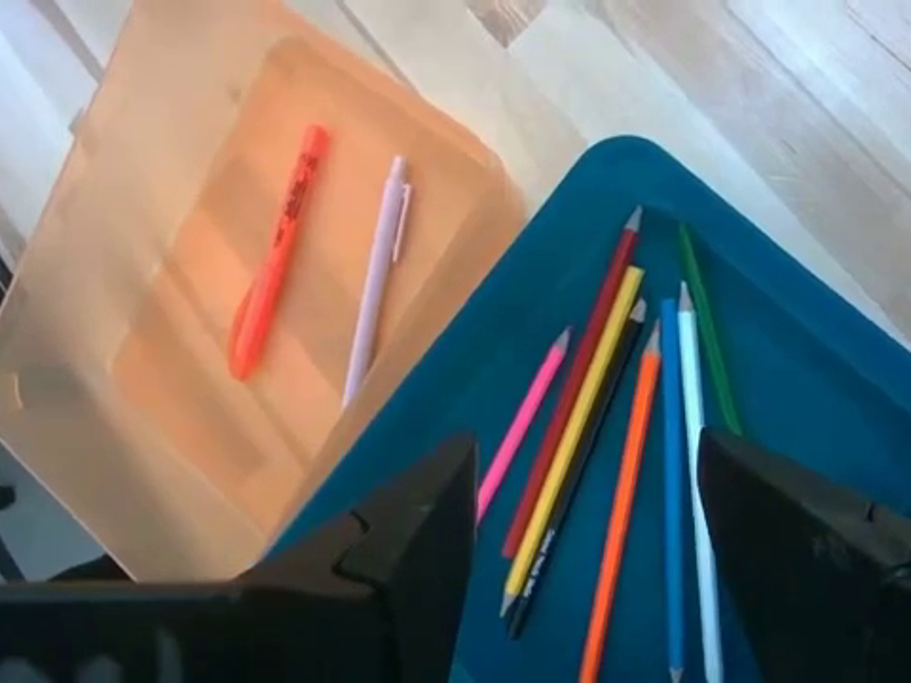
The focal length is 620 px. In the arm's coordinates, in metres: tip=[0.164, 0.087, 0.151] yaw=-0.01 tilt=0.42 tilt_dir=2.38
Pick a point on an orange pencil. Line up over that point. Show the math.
Orange pencil: pixel (648, 376)
Spot straight below the gripper: (670, 361)
Error right in the image ≈ -0.009 m
Error up in the image ≈ -0.006 m
Image right, in the arm's axes = (cos(yaw), sin(yaw)) = (cos(-0.01), sin(-0.01)) = (1.000, -0.010)
Image up, in the arm's axes = (-sin(yaw), cos(yaw)) = (0.010, 1.000)
Move = error right × image right + error up × image up = -0.009 × (1.000, -0.010) + (-0.006) × (0.010, 1.000) = (-0.009, -0.006) m
Goal = tip + move = (0.164, 0.087) + (-0.009, -0.006) = (0.155, 0.081) m
Distance to move = √((-0.009)² + (-0.006)²) = 0.011 m
Lined up to begin with (within 0.02 m)? 0.011 < 0.02, so yes
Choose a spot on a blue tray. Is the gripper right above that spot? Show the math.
Blue tray: pixel (845, 405)
Spot straight below the gripper: (670, 361)
Error right in the image ≈ 0.070 m
Error up in the image ≈ -0.016 m
Image right, in the arm's axes = (cos(yaw), sin(yaw)) = (cos(-0.01), sin(-0.01)) = (1.000, -0.010)
Image up, in the arm's axes = (-sin(yaw), cos(yaw)) = (0.010, 1.000)
Move = error right × image right + error up × image up = 0.070 × (1.000, -0.010) + (-0.016) × (0.010, 1.000) = (0.070, -0.017) m
Goal = tip + move = (0.164, 0.087) + (0.070, -0.017) = (0.234, 0.070) m
Distance to move = √(0.070² + (-0.017)²) = 0.072 m
Lined up (within 0.02 m)? 0.072 ≥ 0.02, so no
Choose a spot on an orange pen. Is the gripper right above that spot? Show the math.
Orange pen: pixel (255, 312)
Spot straight below the gripper: (670, 361)
Error right in the image ≈ -0.217 m
Error up in the image ≈ 0.020 m
Image right, in the arm's axes = (cos(yaw), sin(yaw)) = (cos(-0.01), sin(-0.01)) = (1.000, -0.010)
Image up, in the arm's axes = (-sin(yaw), cos(yaw)) = (0.010, 1.000)
Move = error right × image right + error up × image up = -0.217 × (1.000, -0.010) + 0.020 × (0.010, 1.000) = (-0.217, 0.022) m
Goal = tip + move = (0.164, 0.087) + (-0.217, 0.022) = (-0.053, 0.109) m
Distance to move = √((-0.217)² + 0.022²) = 0.218 m
Lined up (within 0.02 m)? 0.218 ≥ 0.02, so no
